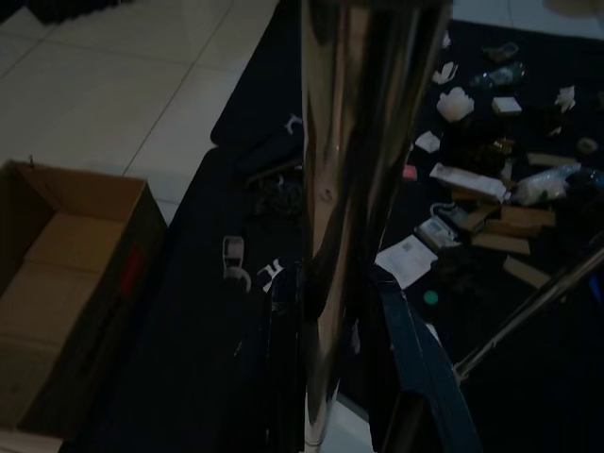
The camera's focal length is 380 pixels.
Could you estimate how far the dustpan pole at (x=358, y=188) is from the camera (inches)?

Roughly 2.5 inches.

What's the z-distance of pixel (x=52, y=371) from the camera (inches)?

I'd say 21.3 inches.

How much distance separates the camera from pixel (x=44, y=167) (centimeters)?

74.0 centimeters, roughly.

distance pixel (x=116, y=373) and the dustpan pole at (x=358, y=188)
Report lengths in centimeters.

Best guess: 77.1 centimeters.

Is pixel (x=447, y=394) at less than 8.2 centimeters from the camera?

Yes

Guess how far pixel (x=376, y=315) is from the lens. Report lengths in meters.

I'd estimate 0.079 meters.

